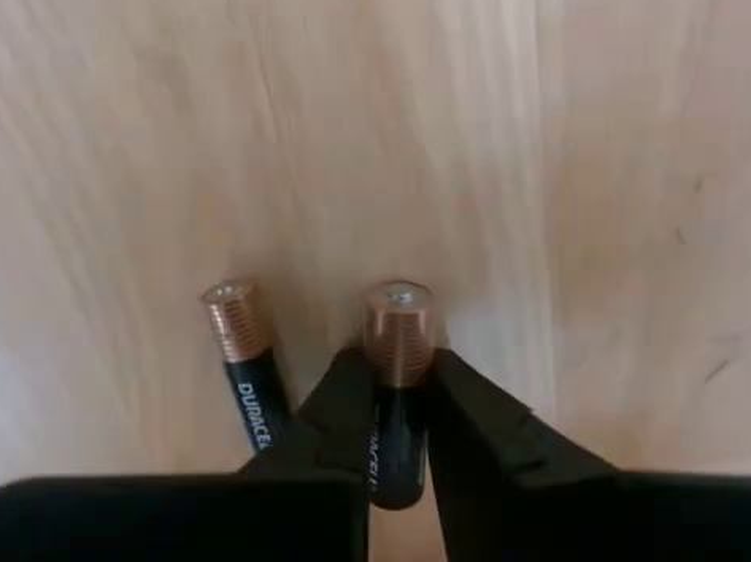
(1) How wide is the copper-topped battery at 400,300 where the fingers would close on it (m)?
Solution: 0.013 m
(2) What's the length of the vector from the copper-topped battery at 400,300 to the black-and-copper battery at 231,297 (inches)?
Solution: 1.2 in
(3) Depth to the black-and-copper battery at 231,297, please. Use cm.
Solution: 8.9 cm
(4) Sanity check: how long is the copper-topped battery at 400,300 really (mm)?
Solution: 19 mm
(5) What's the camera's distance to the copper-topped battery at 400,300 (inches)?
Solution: 3.6 in
